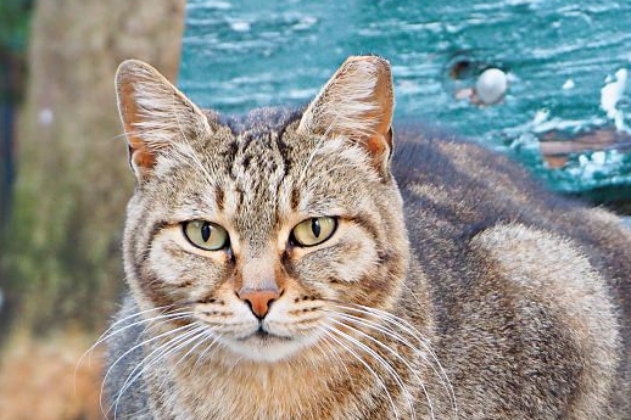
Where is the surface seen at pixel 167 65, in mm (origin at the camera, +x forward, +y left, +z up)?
(4675, 482, 471)

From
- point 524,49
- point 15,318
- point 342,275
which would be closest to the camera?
point 342,275

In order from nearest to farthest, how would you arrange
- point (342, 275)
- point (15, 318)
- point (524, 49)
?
point (342, 275) → point (524, 49) → point (15, 318)

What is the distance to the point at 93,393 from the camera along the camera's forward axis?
4.49 meters

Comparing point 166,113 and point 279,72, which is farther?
point 279,72

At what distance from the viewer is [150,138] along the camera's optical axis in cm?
210

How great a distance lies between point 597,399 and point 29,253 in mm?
3013

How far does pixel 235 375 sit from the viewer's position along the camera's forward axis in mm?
1986

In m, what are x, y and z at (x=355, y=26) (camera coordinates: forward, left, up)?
(2.42, -0.07, 0.31)

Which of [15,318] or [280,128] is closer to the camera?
[280,128]

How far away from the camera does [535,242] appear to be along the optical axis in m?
2.19

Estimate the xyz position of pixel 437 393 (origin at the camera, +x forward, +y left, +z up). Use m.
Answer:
(1.97, -0.17, -0.25)

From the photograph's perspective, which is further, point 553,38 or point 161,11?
point 161,11

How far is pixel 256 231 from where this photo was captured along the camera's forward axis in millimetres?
1959

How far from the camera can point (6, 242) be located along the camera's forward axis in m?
4.88

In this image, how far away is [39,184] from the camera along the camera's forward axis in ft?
15.7

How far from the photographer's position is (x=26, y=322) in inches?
184

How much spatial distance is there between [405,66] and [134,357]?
2.15 feet

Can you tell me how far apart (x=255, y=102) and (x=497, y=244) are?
0.54 metres

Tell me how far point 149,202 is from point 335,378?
38 cm

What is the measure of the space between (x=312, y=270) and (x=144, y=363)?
0.33m

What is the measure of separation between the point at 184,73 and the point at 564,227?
0.70 m

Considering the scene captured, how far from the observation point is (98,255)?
15.4ft
